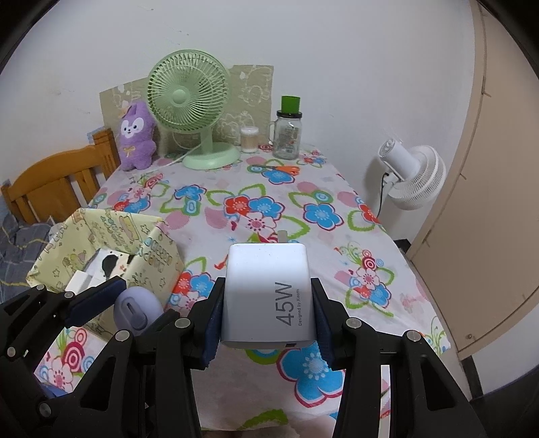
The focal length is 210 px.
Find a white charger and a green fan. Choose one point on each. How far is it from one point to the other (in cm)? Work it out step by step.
White charger: at (268, 312), depth ≈ 9.2 cm
Green fan: at (188, 84), depth ≈ 33.8 cm
Gap in the image plane ≈ 39.0 cm
Depth gap = 33.8 − 9.2 = 24.6 cm
Total distance = √(gap in the image plane² + depth gap²) = √(39.0² + 24.6²) = 46.1 cm
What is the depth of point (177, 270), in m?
0.26
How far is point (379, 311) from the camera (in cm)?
24.2
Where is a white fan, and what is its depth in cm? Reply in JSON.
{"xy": [416, 178], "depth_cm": 58.8}
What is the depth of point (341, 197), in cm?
44.7
